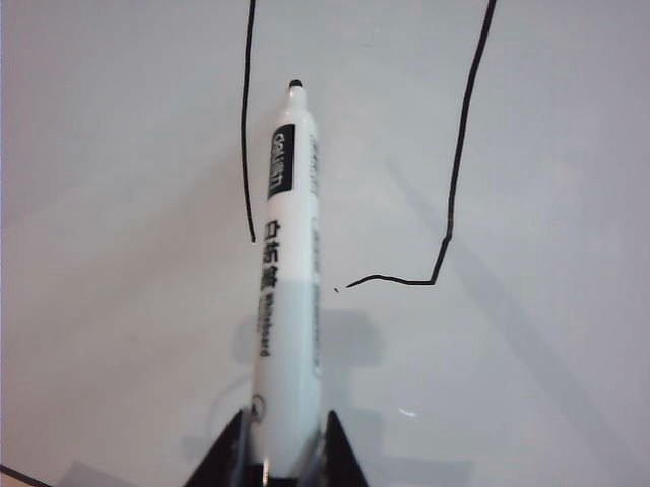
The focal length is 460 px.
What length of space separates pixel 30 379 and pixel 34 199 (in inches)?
6.81

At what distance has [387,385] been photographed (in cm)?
31.9

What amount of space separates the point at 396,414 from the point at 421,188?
15.8 centimetres

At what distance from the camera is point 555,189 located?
0.312 meters

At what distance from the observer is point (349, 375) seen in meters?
0.322

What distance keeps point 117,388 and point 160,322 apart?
0.287 feet

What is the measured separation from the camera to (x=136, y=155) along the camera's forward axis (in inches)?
14.39

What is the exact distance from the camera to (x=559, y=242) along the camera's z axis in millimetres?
308

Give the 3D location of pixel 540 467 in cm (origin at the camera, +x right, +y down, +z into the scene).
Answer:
(13.5, 14.5, 29.9)

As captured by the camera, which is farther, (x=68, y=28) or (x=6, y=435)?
(x=6, y=435)

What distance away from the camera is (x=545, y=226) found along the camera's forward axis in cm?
31.0

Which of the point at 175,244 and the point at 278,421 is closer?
the point at 278,421

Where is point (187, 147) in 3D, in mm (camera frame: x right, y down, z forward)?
(-111, -73, 357)

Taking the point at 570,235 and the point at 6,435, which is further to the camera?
the point at 6,435

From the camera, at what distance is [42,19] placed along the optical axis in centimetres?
37.9

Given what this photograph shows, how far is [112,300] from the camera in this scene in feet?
1.225

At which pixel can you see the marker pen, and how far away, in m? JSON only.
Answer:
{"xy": [287, 274], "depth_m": 0.112}

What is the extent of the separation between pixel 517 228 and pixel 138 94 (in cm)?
30.3
